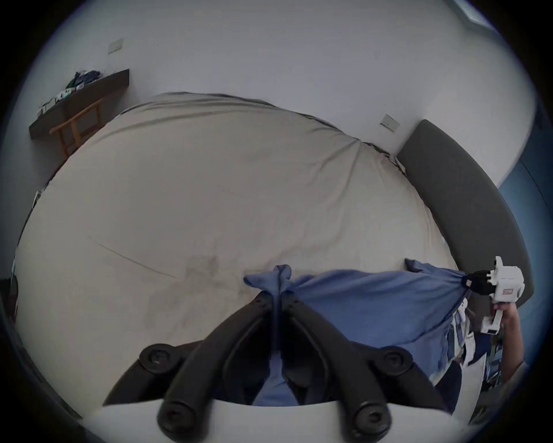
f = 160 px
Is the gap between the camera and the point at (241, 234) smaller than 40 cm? Yes.
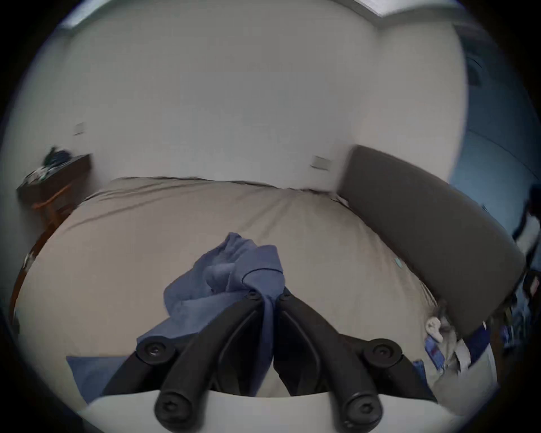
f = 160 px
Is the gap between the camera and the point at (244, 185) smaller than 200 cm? Yes.
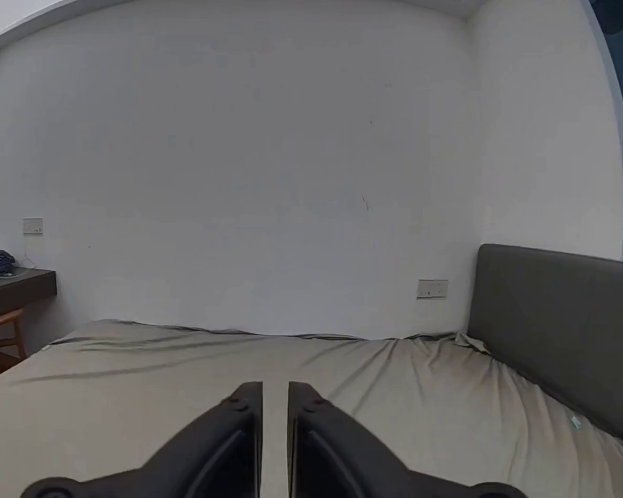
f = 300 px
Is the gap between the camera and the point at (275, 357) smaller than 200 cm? Yes.
